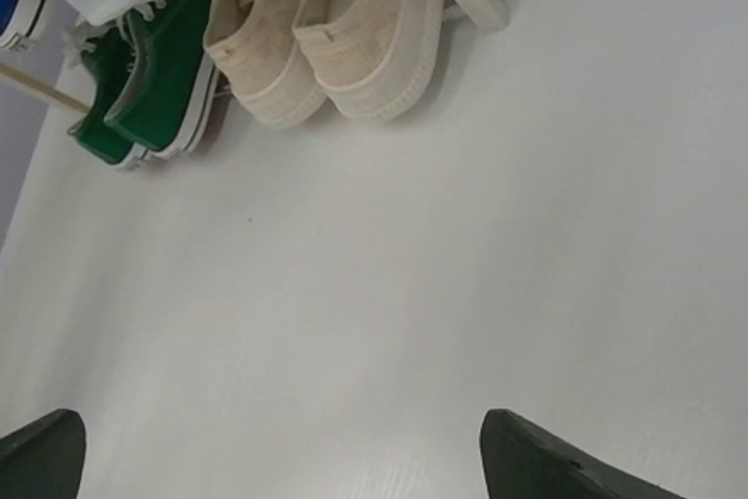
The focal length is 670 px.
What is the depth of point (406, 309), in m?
0.463
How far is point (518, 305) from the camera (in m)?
0.411
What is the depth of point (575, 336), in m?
0.385
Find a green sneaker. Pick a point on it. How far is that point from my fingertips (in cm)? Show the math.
Where the fingertips would meet: at (281, 423), depth ≈ 14.9 cm
Green sneaker: at (106, 55), depth ≈ 62.4 cm
Ahead = object depth - fingertip depth = 62.4 - 14.9 = 47.5 cm
Right of the fingertips ≈ -17.6 cm
Down from the fingertips ≈ -28.1 cm
Straight-line distance = sqrt(ahead^2 + right^2 + down^2) = sqrt(47.5^2 + (-17.6)^2 + (-28.1)^2) = 57.9 cm
